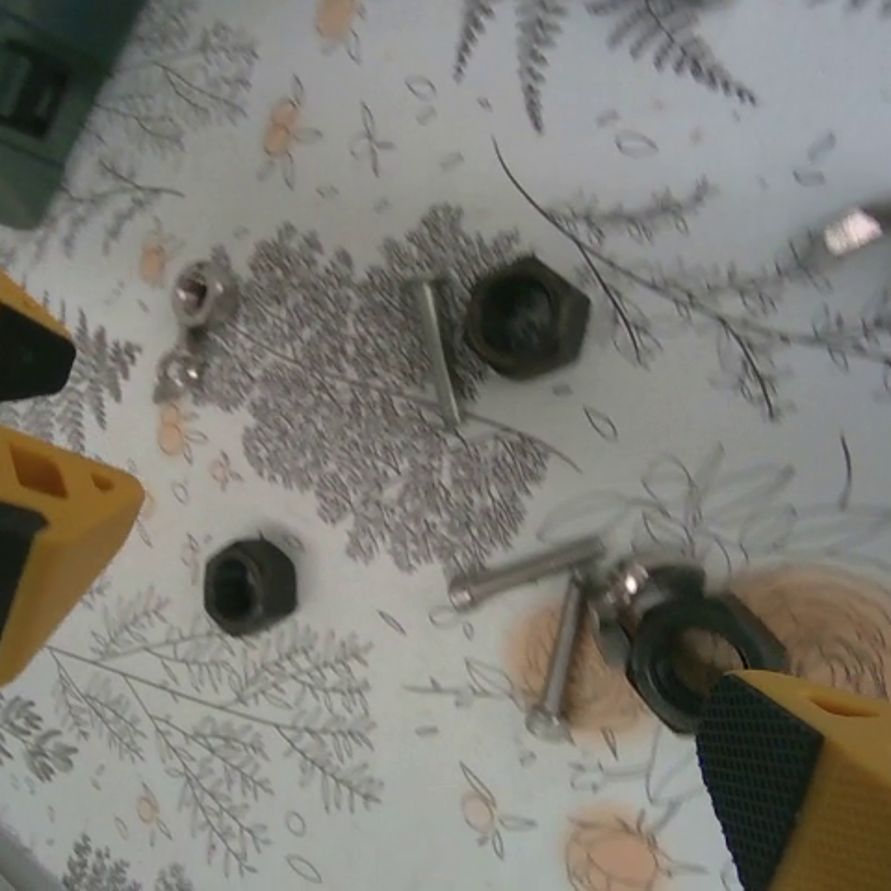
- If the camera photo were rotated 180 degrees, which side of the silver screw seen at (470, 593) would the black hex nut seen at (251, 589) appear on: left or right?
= right
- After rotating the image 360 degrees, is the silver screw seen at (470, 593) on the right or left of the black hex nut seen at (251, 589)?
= right
